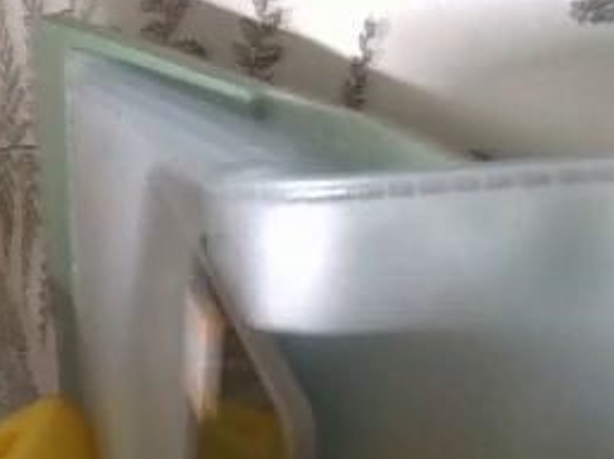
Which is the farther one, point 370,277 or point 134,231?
point 134,231

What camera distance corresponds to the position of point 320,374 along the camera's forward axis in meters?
0.081

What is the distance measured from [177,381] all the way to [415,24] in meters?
0.043

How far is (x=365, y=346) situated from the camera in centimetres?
7.8

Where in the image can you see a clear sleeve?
(493, 448)

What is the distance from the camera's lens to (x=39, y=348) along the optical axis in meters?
0.187

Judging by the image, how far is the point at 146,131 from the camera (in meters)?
0.104

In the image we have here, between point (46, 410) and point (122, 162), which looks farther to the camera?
point (46, 410)

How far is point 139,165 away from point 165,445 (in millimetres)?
33

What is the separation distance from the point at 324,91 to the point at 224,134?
1.3 centimetres

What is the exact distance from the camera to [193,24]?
125 mm

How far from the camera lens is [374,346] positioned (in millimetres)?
78

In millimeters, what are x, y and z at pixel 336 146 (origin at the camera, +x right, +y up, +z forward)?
(2, 7, 88)

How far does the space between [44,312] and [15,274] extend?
0.021 m

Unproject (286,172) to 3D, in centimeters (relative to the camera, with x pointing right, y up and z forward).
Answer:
(-0.2, 0.5, 8.1)

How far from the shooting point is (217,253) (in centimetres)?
8.6

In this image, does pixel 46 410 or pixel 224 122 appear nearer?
pixel 224 122

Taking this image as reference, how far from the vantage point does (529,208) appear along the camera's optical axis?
0.231 ft
